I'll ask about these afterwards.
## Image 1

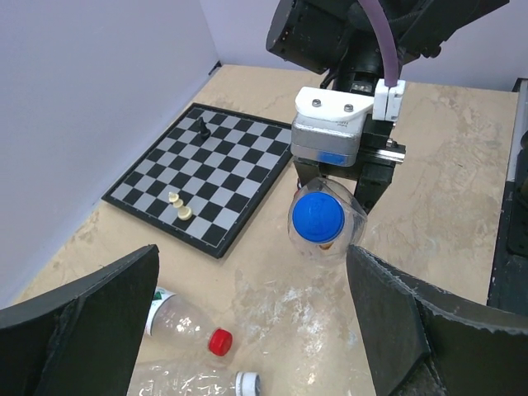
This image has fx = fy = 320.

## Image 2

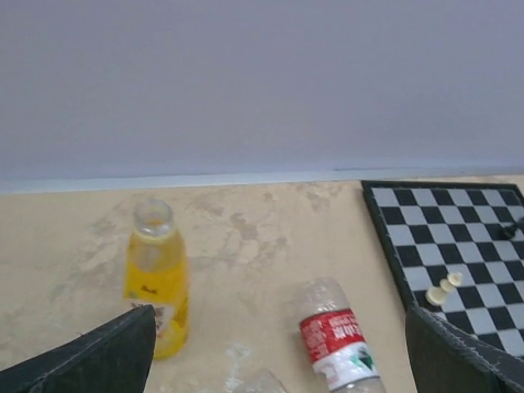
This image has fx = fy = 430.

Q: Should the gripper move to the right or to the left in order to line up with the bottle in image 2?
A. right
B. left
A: A
